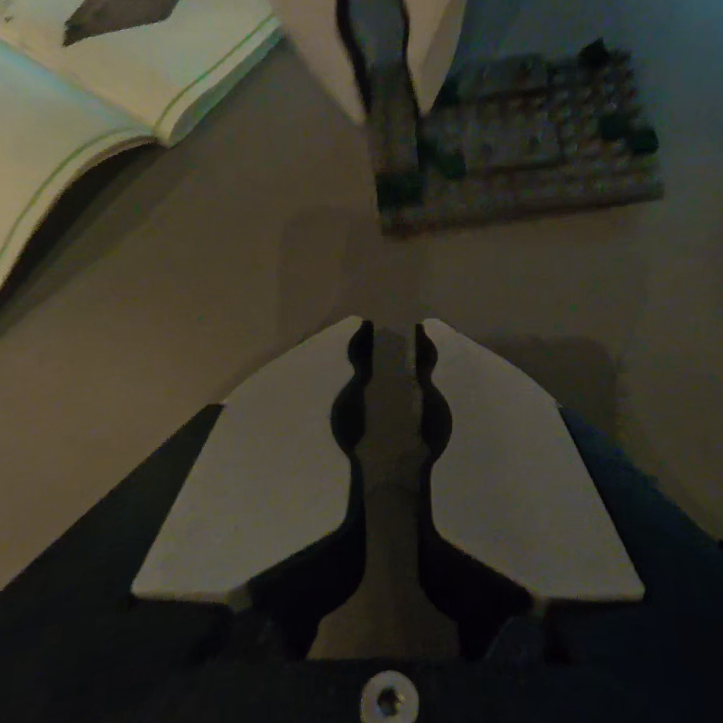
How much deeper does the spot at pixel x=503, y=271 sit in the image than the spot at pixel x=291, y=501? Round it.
4 inches

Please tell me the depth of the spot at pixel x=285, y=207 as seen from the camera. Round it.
8 inches

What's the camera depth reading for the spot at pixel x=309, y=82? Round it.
9 inches

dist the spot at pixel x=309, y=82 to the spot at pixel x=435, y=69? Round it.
3 inches

